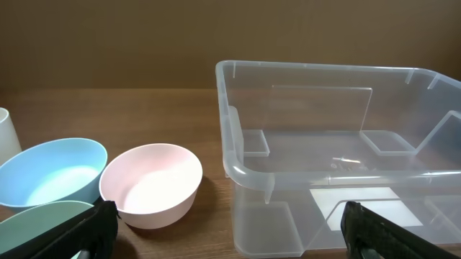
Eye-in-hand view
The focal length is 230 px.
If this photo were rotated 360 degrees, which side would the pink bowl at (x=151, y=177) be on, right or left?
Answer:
left
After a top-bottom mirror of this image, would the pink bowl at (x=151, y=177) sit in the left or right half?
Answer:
left
